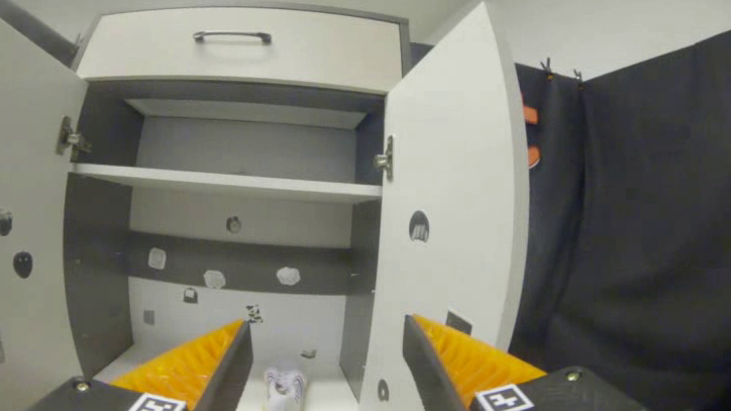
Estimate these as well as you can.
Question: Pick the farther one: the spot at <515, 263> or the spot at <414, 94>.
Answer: The spot at <414, 94>

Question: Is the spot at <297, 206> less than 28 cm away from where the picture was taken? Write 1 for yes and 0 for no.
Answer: 0

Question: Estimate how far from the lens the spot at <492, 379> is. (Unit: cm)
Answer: 9.0 cm

